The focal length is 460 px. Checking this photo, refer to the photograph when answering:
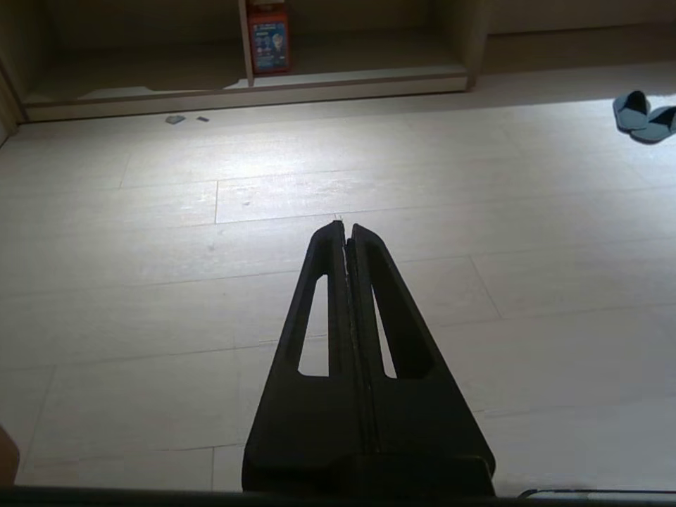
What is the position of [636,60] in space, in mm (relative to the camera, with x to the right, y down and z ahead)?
(1180, -767, 1892)

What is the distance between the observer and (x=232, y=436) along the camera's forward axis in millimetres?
759

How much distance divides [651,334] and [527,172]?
560mm

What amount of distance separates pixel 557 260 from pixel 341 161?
2.082 ft

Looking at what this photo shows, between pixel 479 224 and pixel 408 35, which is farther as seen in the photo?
pixel 408 35

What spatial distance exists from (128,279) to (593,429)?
3.149ft

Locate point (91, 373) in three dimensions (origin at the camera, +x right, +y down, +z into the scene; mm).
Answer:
(-472, 230, 835)

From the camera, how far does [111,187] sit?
124.6 cm

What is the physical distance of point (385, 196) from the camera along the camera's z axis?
4.083 feet

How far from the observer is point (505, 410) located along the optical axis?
2.656 ft

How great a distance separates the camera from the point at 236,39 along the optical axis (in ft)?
6.043

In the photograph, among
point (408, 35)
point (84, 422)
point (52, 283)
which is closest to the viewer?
point (84, 422)

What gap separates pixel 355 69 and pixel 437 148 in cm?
49.1

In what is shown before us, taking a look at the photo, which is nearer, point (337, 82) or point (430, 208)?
point (430, 208)

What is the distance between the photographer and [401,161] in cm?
136.2

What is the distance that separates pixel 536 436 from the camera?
0.778 metres

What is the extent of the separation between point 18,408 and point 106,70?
52.14 inches

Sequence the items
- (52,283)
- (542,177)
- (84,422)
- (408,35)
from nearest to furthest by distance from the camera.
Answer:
(84,422), (52,283), (542,177), (408,35)

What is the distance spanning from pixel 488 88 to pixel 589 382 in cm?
120.3

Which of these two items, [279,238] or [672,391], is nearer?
[672,391]

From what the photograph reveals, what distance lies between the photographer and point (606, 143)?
1454mm

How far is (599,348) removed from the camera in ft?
2.981

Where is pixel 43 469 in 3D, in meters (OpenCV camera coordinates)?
(-0.483, 0.355, 0.705)
